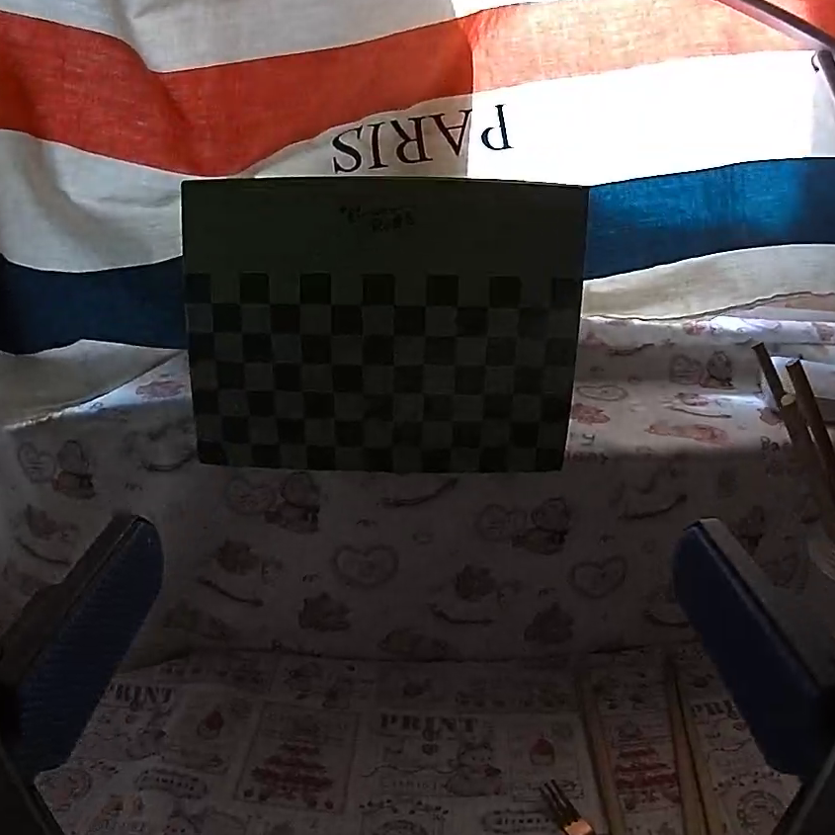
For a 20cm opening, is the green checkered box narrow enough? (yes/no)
yes
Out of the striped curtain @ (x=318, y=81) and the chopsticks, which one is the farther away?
striped curtain
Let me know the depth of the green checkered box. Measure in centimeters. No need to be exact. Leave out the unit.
25
